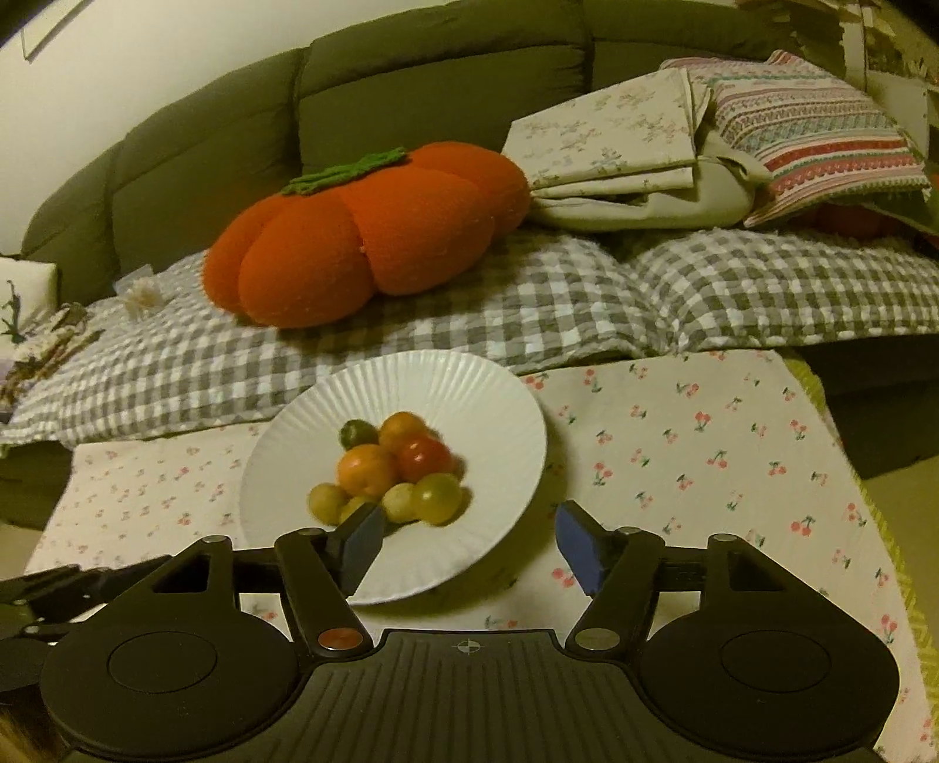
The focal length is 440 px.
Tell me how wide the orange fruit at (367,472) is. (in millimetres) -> around 38 millimetres
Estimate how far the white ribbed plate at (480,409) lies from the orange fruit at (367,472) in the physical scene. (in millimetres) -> around 92 millimetres
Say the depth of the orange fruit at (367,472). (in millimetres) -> around 269 millimetres
